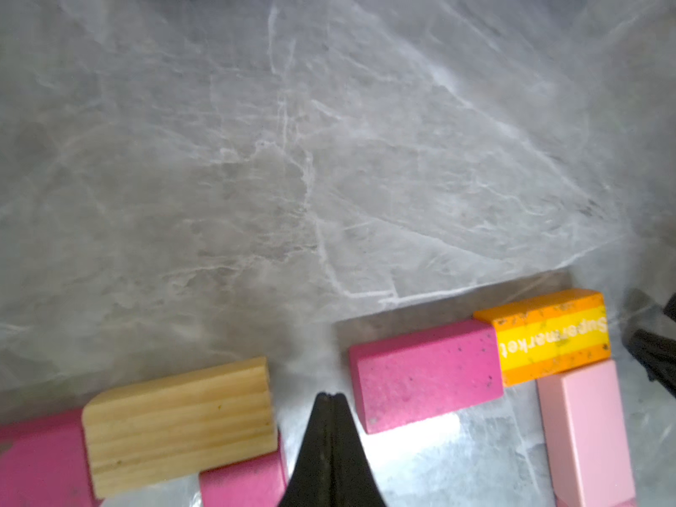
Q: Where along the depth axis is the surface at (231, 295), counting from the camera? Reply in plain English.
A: It's roughly 11.3 cm from the lens.
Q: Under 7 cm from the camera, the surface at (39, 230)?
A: No.
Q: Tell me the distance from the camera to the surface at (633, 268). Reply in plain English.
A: 15.5 cm from the camera.
